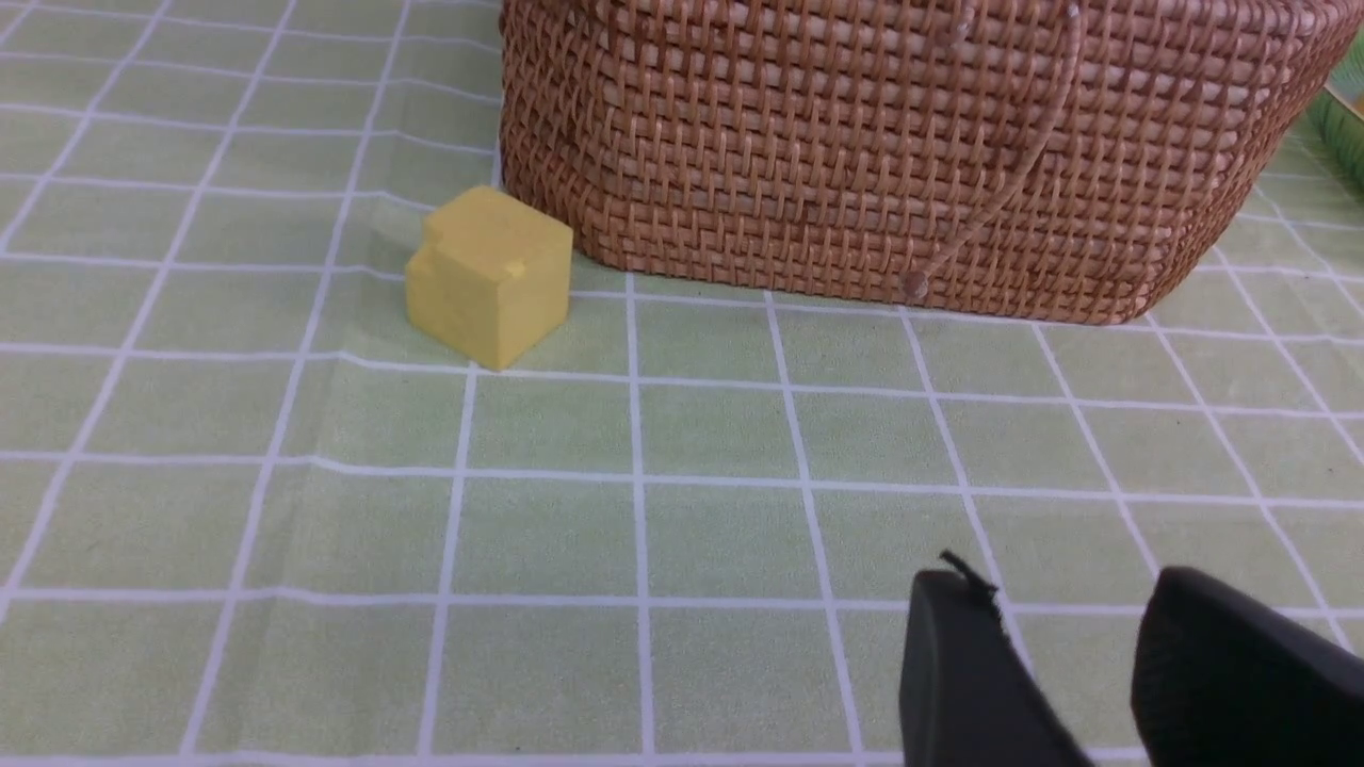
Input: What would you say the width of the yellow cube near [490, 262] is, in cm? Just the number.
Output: 5.0
